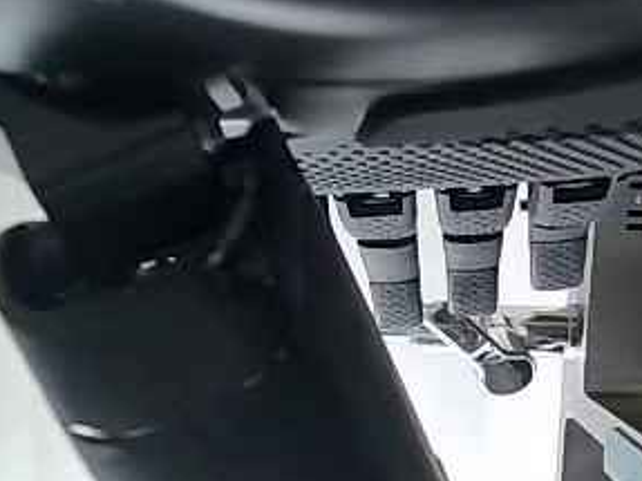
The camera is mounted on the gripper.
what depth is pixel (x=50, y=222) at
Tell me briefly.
Pixel (x=50, y=222) has a depth from the camera of 62 mm.
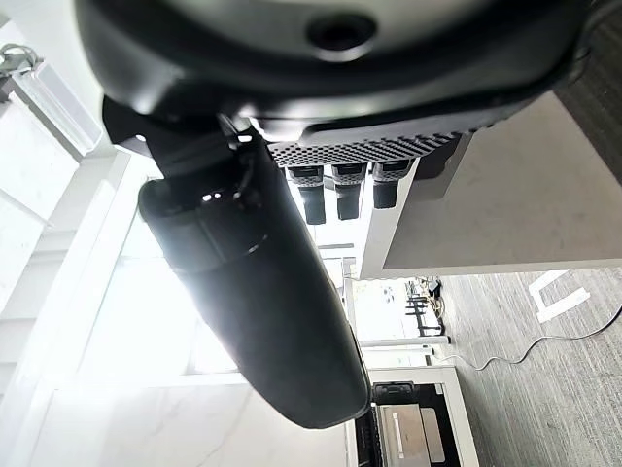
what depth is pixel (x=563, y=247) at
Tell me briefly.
Pixel (x=563, y=247) has a depth from the camera of 723 mm.
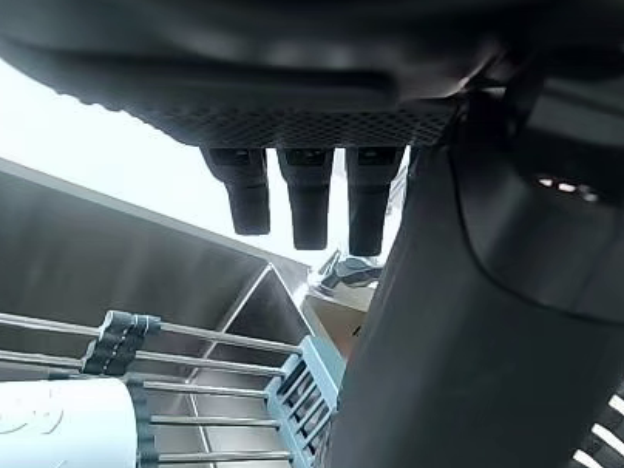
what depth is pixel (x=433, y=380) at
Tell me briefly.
Pixel (x=433, y=380) has a depth from the camera of 70 mm.
